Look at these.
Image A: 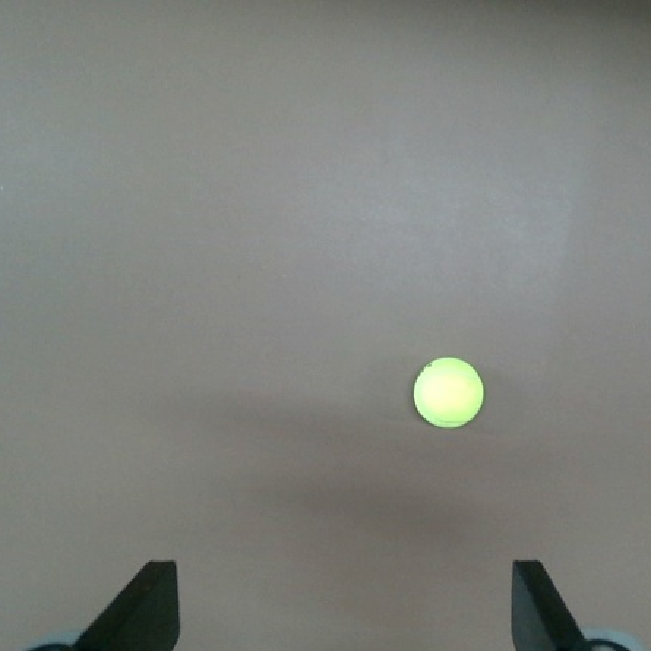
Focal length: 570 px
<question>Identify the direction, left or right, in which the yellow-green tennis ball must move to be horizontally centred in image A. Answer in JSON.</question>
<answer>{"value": "left"}</answer>
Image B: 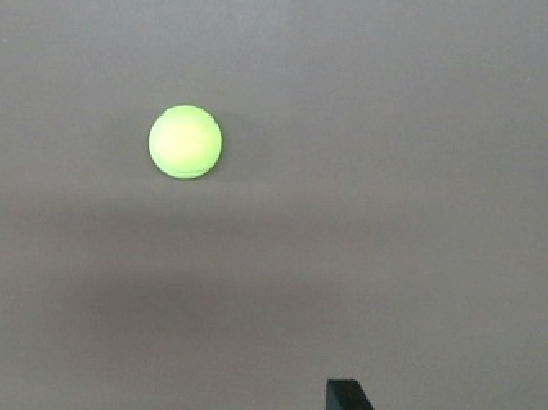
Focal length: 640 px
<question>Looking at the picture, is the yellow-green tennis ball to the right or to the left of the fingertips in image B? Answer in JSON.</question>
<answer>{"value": "right"}</answer>
